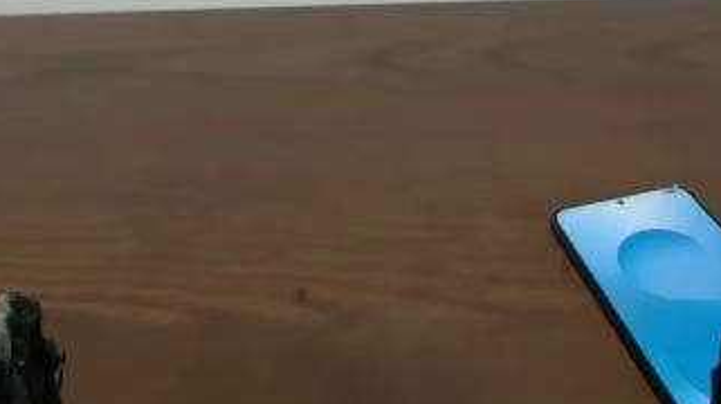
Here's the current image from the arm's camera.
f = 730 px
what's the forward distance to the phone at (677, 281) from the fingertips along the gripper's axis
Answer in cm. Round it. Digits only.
19
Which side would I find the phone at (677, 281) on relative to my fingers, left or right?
right
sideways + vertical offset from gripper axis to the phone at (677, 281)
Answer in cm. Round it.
13 right; 13 down
